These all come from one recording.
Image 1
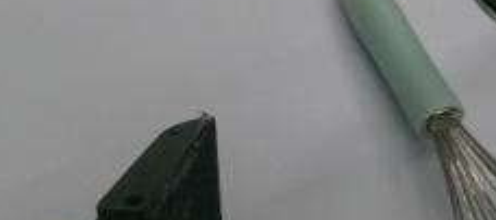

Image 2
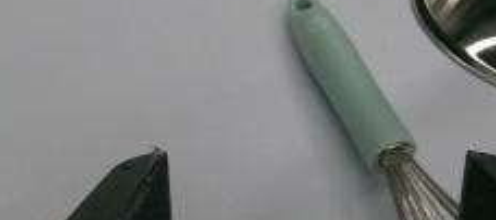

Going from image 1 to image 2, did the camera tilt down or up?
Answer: Up.
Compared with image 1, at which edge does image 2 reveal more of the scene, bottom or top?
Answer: Top.
